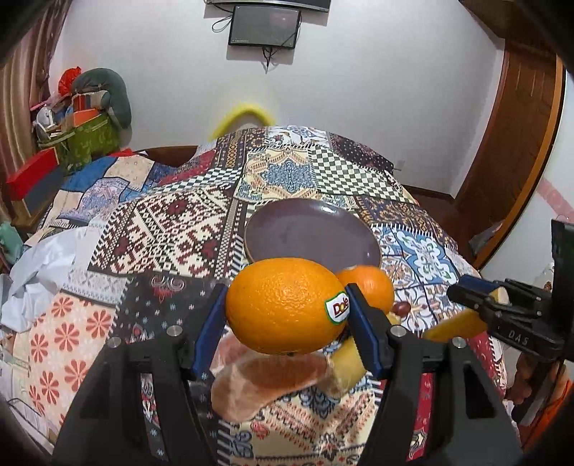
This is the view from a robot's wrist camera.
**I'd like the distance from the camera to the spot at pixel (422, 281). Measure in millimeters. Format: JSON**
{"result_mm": 274}

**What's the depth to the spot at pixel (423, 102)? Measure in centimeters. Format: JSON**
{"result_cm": 125.5}

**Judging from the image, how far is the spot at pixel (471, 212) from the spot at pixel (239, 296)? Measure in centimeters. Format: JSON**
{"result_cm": 228.1}

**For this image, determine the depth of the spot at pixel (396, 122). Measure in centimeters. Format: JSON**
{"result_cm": 138.4}

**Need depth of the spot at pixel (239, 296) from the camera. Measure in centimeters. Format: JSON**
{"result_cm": 9.1}

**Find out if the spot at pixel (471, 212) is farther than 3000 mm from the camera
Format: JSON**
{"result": false}

